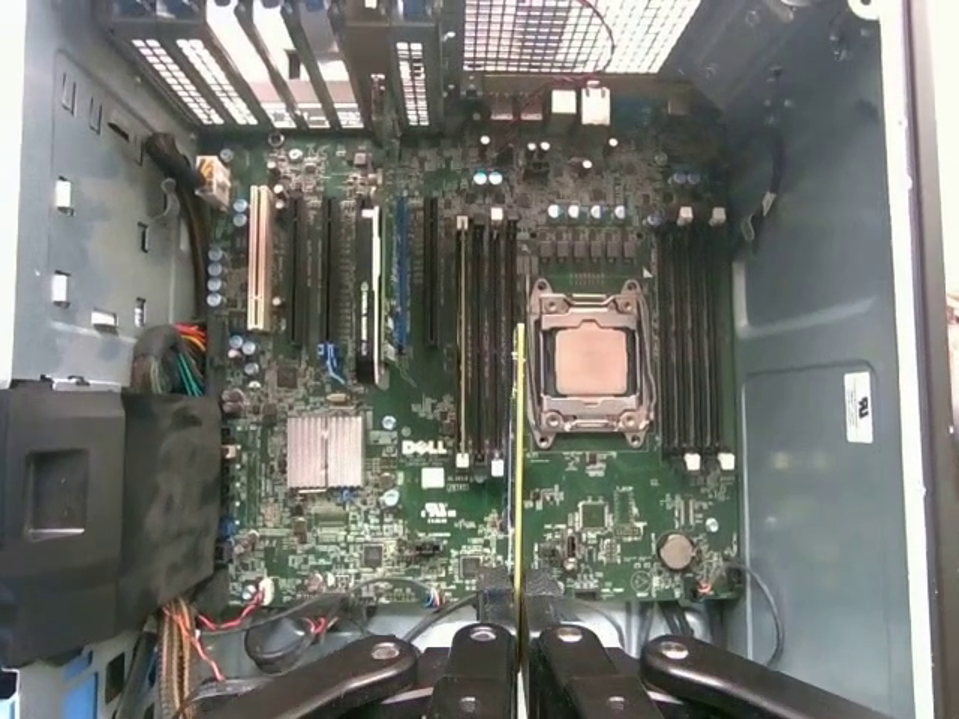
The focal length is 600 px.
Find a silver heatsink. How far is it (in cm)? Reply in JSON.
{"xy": [324, 442], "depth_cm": 34.7}
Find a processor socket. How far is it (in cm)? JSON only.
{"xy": [591, 375], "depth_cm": 35.7}
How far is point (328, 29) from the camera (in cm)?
26.8
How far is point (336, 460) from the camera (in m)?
0.346
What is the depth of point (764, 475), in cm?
33.5
